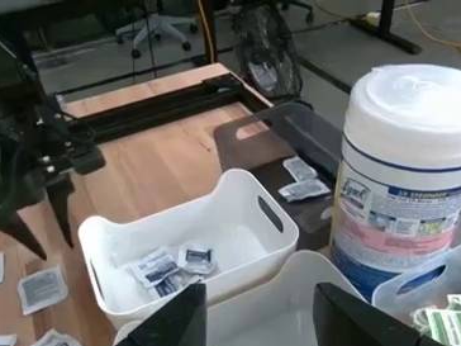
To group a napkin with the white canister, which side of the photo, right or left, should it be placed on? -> Right
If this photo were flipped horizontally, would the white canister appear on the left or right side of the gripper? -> Left
